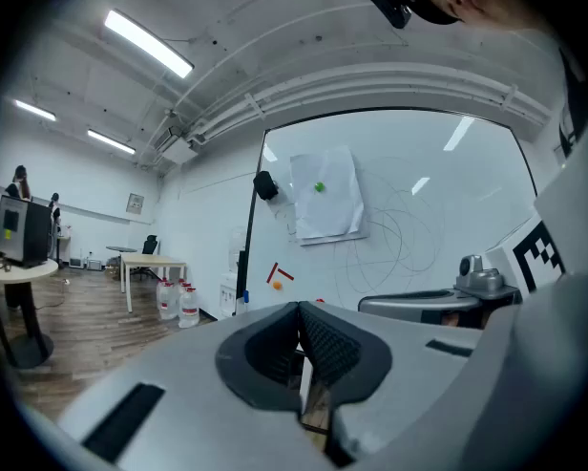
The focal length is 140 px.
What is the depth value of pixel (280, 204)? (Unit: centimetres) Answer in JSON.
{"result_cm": 50.0}

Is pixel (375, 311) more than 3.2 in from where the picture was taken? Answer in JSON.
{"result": true}

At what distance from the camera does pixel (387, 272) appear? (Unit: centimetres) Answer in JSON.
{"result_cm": 34.2}

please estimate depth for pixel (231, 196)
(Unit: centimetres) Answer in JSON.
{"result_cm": 191.5}

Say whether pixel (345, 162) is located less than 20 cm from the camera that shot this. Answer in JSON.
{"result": false}

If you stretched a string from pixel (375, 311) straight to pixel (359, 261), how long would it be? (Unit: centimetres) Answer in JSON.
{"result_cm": 28.0}

